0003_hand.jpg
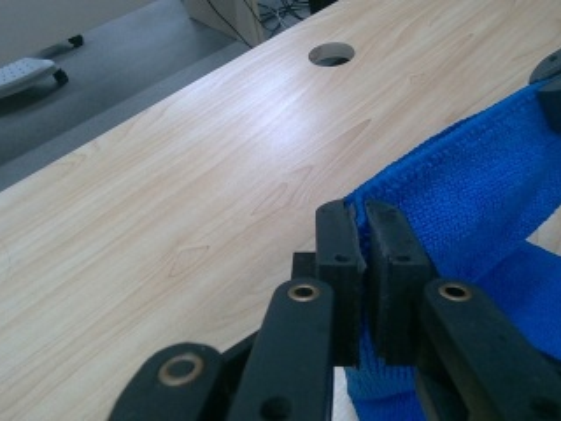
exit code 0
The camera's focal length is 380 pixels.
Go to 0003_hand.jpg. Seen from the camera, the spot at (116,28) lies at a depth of 77 in.
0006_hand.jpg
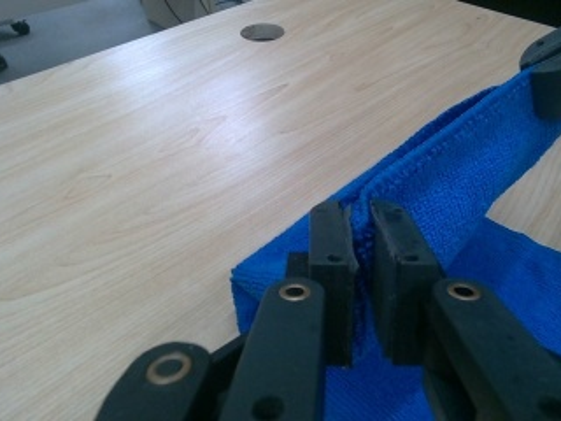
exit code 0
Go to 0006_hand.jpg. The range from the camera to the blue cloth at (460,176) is 5 in.
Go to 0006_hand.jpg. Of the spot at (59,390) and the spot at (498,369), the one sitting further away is the spot at (59,390).
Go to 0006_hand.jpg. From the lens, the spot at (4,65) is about 64 in away.
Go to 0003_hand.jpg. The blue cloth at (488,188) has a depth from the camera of 5 in.
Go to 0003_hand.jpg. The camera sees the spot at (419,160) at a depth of 4 in.
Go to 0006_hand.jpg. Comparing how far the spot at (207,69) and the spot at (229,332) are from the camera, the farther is the spot at (207,69).
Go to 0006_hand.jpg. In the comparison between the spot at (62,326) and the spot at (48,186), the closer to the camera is the spot at (62,326).
